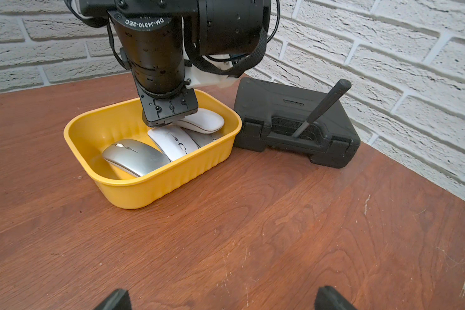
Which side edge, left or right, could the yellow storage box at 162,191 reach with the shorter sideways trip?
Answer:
left
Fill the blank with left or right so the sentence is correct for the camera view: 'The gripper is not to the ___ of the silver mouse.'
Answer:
left
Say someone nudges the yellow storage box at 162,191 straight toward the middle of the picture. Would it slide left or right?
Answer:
right
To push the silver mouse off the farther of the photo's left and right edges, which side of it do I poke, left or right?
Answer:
left
